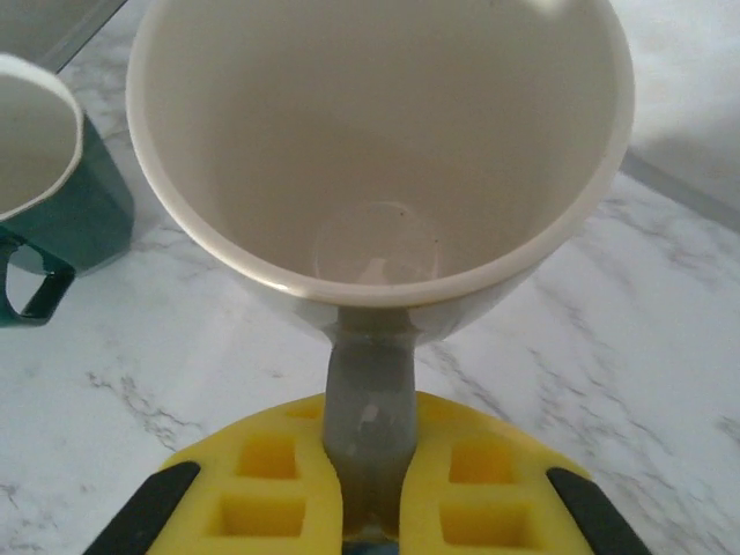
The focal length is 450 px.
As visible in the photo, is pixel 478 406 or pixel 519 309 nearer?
pixel 478 406

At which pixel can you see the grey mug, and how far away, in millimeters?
(382, 140), 119 millimeters

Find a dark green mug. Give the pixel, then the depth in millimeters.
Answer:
(71, 201), 201 millimeters

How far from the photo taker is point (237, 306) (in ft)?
0.975

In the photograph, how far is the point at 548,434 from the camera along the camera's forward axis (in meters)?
0.308

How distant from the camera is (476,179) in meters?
0.110

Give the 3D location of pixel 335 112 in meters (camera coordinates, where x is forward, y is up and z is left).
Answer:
(0.112, 0.041, 0.008)

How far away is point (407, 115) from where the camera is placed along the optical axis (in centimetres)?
11.3

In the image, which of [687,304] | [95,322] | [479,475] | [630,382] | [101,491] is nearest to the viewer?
[479,475]

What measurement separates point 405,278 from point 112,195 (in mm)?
187

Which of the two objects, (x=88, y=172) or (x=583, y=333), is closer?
(x=88, y=172)

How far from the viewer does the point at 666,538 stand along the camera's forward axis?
0.301 meters

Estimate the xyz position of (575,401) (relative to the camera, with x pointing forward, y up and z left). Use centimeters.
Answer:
(31.9, -8.9, -14.6)

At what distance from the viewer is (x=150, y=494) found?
0.057 meters

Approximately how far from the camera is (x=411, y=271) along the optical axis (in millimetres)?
124

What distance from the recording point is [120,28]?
1.129 feet

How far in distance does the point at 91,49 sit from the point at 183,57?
334 millimetres

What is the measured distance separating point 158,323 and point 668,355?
0.368 m

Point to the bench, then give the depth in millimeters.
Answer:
[646,348], 341 millimeters

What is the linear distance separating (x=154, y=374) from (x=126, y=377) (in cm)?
1.6
